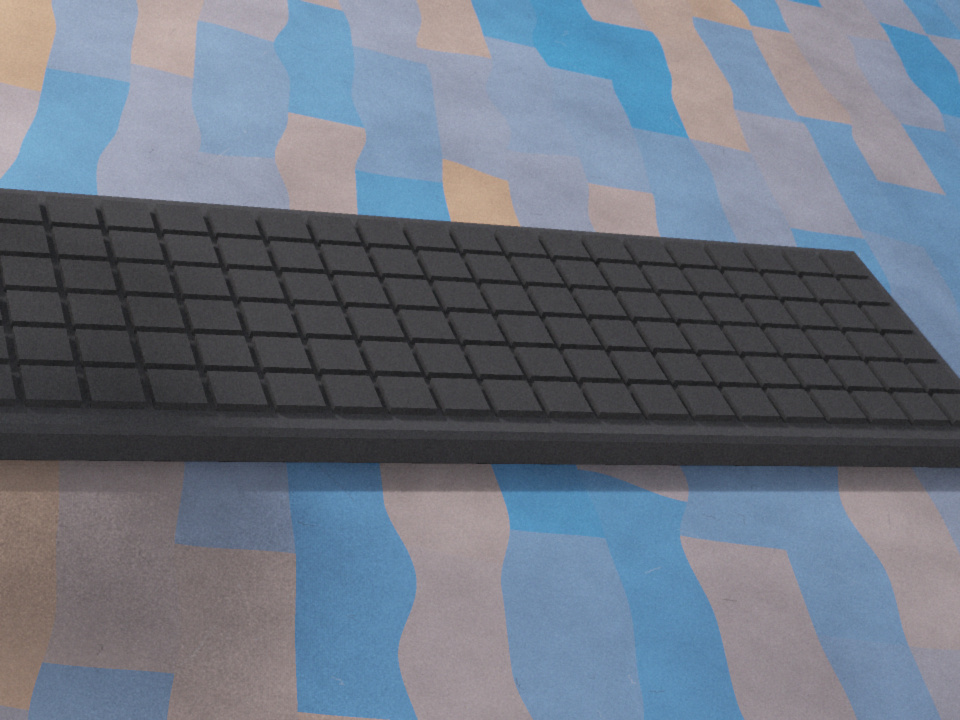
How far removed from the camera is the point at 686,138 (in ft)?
2.639

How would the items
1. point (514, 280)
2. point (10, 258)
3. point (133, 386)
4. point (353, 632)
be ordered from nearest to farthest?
point (353, 632)
point (133, 386)
point (10, 258)
point (514, 280)

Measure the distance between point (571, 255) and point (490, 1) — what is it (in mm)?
270

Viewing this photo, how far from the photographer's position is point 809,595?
546 millimetres

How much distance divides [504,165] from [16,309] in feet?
0.881

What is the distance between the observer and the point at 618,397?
0.576 metres

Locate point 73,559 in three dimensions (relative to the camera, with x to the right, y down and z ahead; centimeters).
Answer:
(-11.3, 5.5, 46.4)

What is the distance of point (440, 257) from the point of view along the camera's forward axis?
24.28 inches

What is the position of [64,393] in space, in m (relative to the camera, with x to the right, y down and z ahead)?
(-0.122, 0.010, 0.493)

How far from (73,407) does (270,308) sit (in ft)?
0.288

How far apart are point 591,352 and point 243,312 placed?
0.411 ft

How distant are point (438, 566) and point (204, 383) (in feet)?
0.305

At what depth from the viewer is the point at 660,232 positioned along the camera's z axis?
719 mm

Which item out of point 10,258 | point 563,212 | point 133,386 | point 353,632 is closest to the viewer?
point 353,632

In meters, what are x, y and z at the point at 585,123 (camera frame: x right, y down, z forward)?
(0.050, -0.111, 0.785)

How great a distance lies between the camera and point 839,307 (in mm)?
675

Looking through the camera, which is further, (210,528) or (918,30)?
(918,30)

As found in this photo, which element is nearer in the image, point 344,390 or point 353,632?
point 353,632

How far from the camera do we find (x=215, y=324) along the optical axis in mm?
543

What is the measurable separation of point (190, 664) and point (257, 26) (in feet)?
1.310

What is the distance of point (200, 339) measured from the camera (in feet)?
1.751

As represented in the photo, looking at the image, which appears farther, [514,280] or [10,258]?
[514,280]

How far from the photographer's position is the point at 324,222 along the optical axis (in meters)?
0.613
